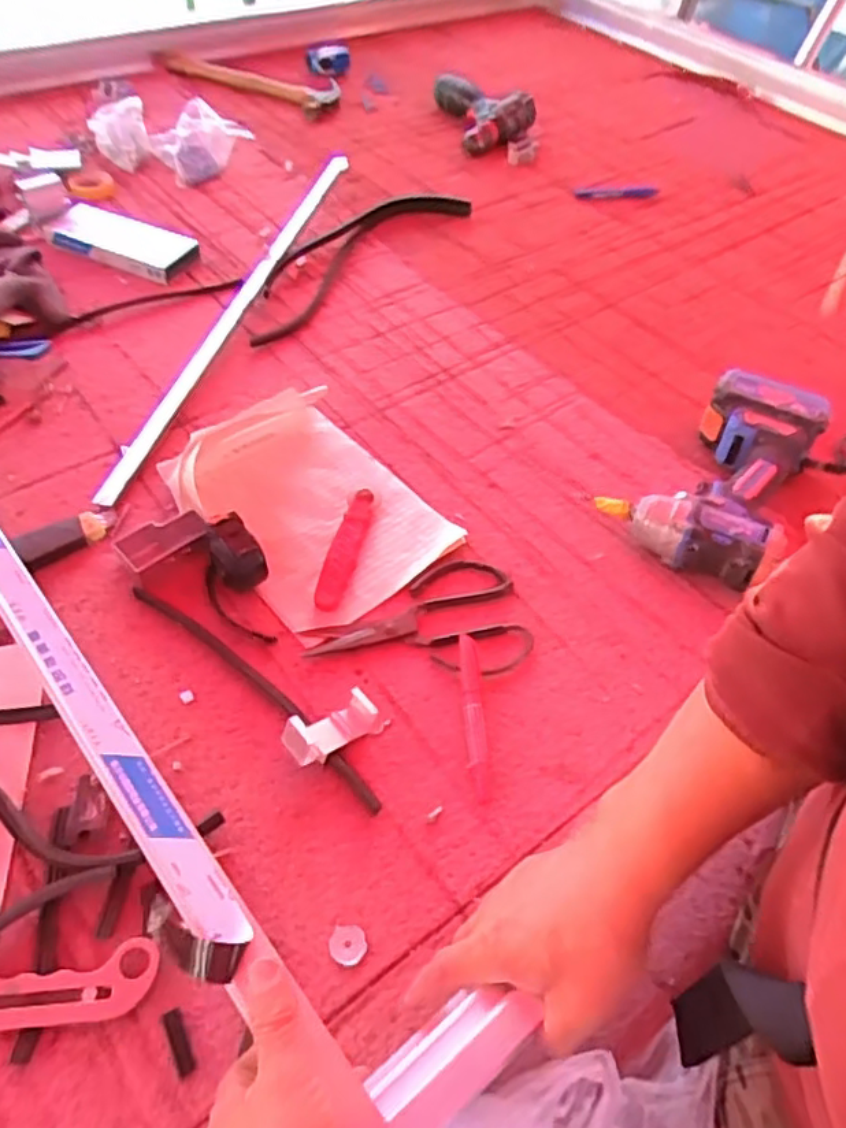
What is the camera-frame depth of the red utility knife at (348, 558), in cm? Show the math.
Edge pixels: (368, 489), (321, 612)
Real size across the view ≈ 12.1 cm
Apparent size = √((368 - 321)² + (612 - 489)²) = 132 px
Focal length ≈ 760 px
Distance = focal length · real size / apparent size = 760 · 12.1 / 132 = 69.7 cm
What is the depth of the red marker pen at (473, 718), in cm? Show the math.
Edge pixels: (467, 634), (481, 801)
Real size across the view ≈ 13.5 cm
Apparent size = √((481 - 467)² + (801 - 634)²) = 168 px
Distance = focal length · real size / apparent size = 760 · 13.5 / 168 = 61.1 cm
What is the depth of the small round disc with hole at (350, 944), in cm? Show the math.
Edge pixels: (348, 925), (348, 969)
Real size across the view ≈ 2.8 cm
Apparent size = 969 - 925 = 44 px
Distance = focal length · real size / apparent size = 760 · 2.8 / 44 = 48.4 cm
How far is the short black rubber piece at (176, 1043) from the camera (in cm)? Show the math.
Edge pixels: (168, 1010), (190, 1077)
Real size across the view ≈ 4.2 cm
Apparent size = √((190 - 168)² + (1077 - 1010)²) = 71 px
Distance = focal length · real size / apparent size = 760 · 4.2 / 71 = 45.0 cm
